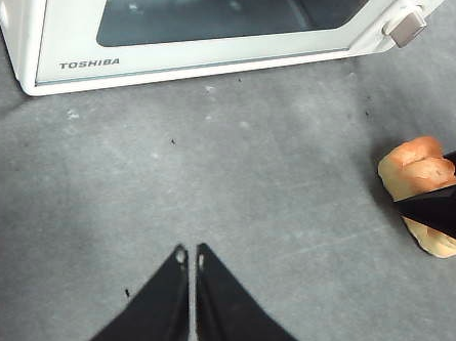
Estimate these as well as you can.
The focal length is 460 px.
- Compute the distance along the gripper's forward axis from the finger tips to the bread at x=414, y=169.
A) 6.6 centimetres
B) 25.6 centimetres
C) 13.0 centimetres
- B)
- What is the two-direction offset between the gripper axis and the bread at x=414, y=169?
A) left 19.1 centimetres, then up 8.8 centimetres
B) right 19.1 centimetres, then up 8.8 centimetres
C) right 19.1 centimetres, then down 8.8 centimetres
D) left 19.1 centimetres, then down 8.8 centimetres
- C)
